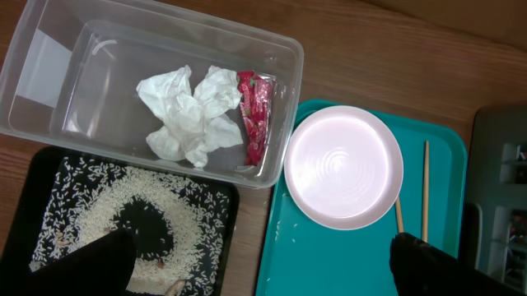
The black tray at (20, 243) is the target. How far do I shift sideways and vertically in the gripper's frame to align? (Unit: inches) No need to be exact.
Go 13 in left and 8 in down.
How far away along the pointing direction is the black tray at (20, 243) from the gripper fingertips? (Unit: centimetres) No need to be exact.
19 cm more.
